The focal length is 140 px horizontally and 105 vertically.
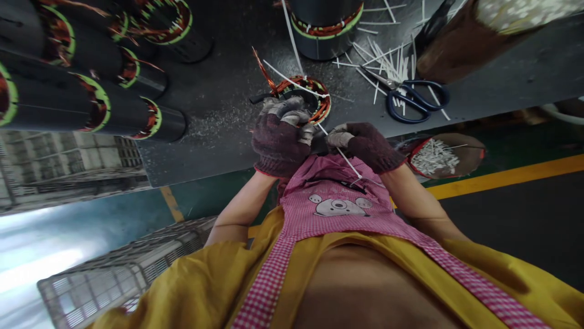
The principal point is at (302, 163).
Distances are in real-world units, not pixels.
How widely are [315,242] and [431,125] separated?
0.345m

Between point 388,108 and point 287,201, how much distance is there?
34.2cm

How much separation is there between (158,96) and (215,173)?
285mm

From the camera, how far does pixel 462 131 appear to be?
0.734 metres

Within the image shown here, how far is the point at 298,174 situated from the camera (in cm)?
50.5

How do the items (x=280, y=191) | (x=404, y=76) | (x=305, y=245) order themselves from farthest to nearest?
(x=280, y=191) > (x=404, y=76) > (x=305, y=245)

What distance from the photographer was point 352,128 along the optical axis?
0.225 m

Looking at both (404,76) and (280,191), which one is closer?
(404,76)

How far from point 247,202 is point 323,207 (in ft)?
0.559

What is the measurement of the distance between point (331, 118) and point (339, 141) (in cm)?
12.6

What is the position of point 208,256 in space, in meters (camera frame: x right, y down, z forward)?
(-0.099, 0.129, 0.150)

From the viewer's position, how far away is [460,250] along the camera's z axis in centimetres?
18.1

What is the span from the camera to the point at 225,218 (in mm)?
274

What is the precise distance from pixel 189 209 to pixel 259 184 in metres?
1.615

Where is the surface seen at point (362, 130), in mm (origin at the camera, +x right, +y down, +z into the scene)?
(91, -67, 219)

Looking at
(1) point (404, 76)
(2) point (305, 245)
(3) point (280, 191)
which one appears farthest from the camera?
(3) point (280, 191)

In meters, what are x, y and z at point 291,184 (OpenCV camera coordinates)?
(-0.041, 0.095, 0.490)

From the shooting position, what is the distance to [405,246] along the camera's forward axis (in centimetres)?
17.8

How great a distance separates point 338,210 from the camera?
32.6cm

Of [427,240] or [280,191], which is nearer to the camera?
[427,240]

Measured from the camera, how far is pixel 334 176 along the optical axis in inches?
18.54

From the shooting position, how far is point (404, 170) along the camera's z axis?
0.754 feet
